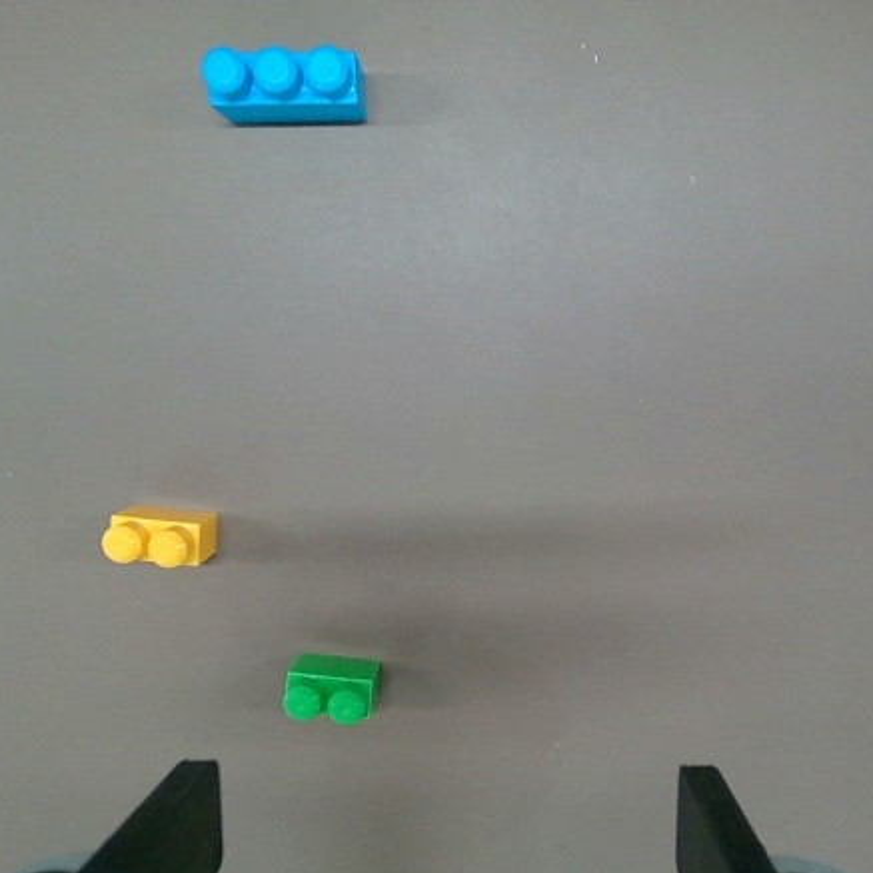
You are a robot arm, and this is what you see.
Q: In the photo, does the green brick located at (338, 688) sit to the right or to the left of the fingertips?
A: left
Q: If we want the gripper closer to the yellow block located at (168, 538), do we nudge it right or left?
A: left
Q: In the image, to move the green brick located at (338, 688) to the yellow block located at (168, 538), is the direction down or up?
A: up
